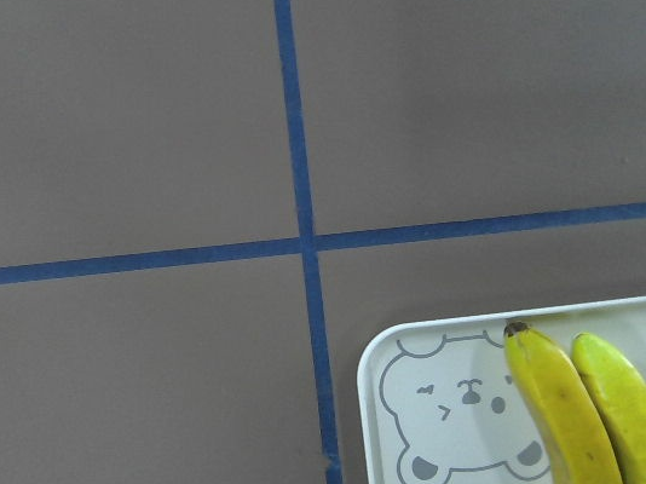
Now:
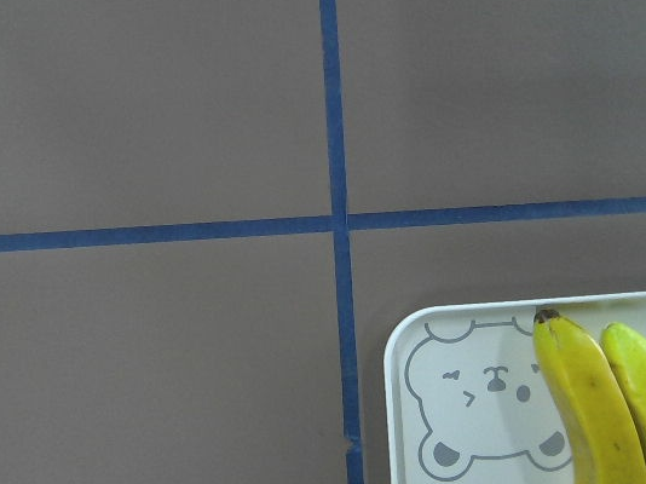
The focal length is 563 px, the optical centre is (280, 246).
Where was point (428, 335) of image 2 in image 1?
[401, 351]
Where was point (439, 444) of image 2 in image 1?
[417, 458]
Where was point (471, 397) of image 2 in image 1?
[446, 411]
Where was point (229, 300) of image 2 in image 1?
[202, 325]
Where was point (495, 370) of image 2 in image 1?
[469, 384]
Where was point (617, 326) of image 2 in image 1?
[586, 336]
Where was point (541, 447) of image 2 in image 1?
[518, 457]
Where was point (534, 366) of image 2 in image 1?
[507, 377]
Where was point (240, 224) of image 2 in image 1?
[209, 250]
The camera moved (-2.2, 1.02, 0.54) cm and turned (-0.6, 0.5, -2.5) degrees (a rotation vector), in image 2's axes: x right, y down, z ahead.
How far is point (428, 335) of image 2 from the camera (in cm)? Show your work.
Match in image 1: (401, 351)
Lens distortion: small
Corrected for the turn = (401, 351) rotated by (0.6, -0.5, 2.5) degrees = (391, 350)
Parallax in x = 391 - 428 = -37 px
Pixels from centre = 391 - 280 = 111 px
Depth = (focal length × move right - pixels from centre × move ahead) / parallax = (563 × (-2.2) - 111 × 0.54) / (-37) = (-1238.6 - 59.94) / (-37) = -1298.54 / (-37) = 35.1 cm
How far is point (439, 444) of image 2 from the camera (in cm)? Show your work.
Match in image 1: (417, 458)
Lens distortion: small
Corrected for the turn = (417, 458) rotated by (0.6, -0.5, 2.5) degrees = (402, 457)
Parallax in x = 402 - 439 = -37 px
Pixels from centre = 402 - 280 = 122 px
Depth = (focal length × move right - pixels from centre × move ahead) / parallax = (563 × (-2.2) - 122 × 0.54) / (-37) = (-1238.6 - 65.88) / (-37) = -1304.48 / (-37) = 35.3 cm
